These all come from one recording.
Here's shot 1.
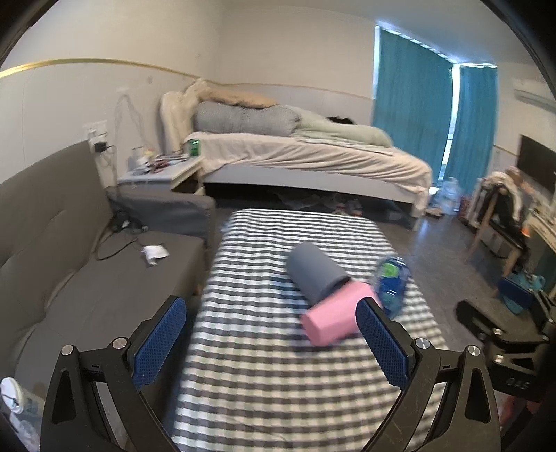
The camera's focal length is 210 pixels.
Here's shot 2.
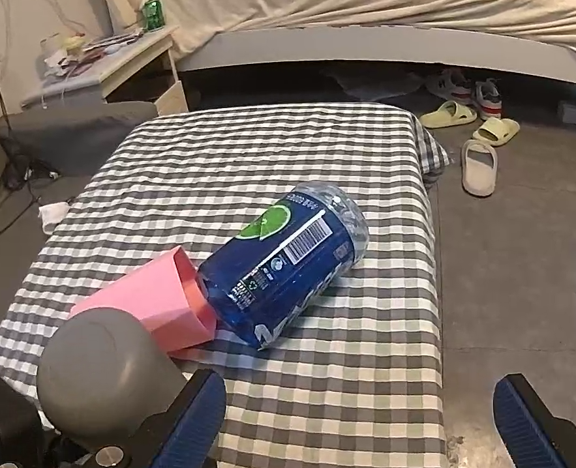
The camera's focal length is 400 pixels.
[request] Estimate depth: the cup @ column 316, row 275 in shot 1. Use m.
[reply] I'd say 0.30 meters.
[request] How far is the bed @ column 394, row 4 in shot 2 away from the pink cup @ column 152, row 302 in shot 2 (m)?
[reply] My estimate is 1.33 meters.
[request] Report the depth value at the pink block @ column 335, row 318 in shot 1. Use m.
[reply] Estimated at 0.24 meters.
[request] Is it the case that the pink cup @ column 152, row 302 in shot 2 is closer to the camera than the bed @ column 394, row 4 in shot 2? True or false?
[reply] True.
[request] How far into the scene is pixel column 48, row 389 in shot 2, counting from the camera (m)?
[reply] That's 0.15 meters.
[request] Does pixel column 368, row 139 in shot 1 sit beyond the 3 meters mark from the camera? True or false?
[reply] False.
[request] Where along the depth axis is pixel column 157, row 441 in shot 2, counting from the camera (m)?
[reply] About 0.08 meters.
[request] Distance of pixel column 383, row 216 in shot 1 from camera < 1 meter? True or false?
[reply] False.
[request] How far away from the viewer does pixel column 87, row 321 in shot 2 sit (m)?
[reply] Roughly 0.18 meters from the viewpoint.
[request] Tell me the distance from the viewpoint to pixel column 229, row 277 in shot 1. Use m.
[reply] Pixel column 229, row 277 in shot 1 sits about 0.36 meters away.
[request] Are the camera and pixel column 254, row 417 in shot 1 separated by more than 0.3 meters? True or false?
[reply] False.
